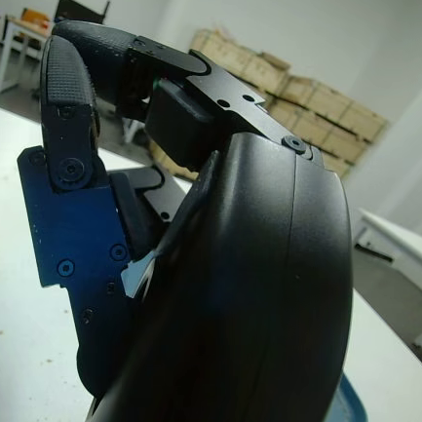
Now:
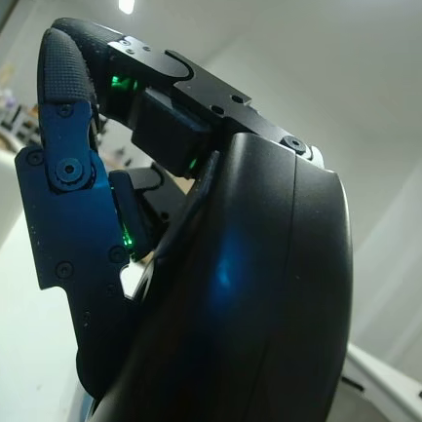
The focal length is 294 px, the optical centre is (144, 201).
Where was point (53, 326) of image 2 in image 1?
hidden
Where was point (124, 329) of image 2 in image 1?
on the gripper
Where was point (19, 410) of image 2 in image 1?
[47, 340]
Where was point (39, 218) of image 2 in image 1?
on the gripper
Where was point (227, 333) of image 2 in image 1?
on the gripper
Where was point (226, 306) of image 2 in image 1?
on the gripper
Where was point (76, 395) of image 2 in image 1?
hidden
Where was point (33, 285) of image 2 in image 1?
hidden
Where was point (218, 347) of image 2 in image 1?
on the gripper
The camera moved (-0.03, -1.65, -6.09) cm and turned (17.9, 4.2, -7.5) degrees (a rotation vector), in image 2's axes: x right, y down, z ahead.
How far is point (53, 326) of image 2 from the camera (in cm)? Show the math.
In image 1: hidden, so can't triangulate
Depth by eye ≈ 31.4 cm
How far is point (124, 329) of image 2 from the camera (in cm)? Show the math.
In image 1: it moves with the camera, so can't triangulate
Depth by eye ≈ 7.0 cm
